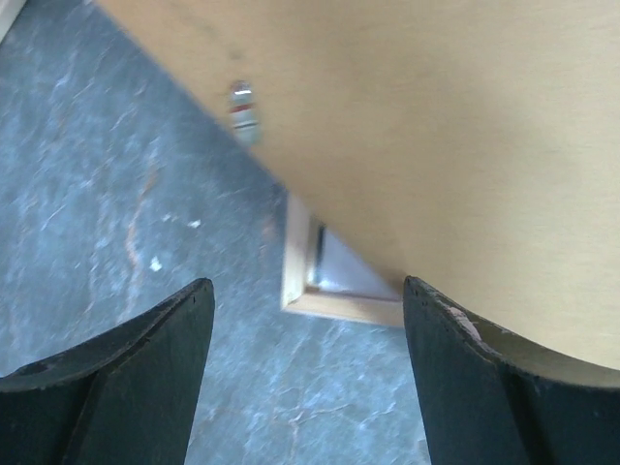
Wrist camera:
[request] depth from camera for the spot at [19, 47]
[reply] 32.8 cm.
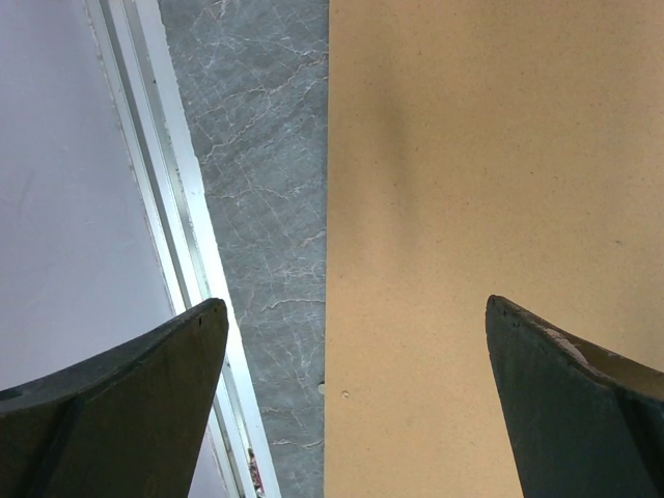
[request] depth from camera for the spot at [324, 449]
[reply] 30.8 cm.
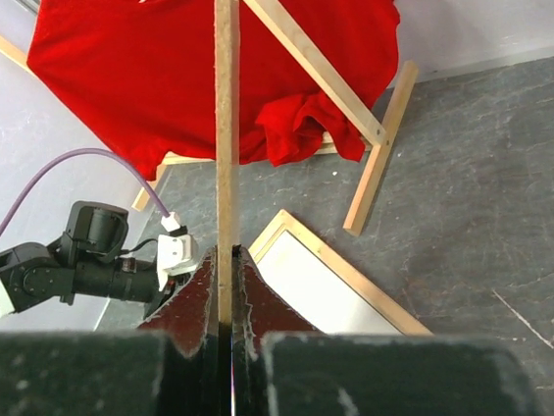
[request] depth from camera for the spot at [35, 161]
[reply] 81.8 cm.
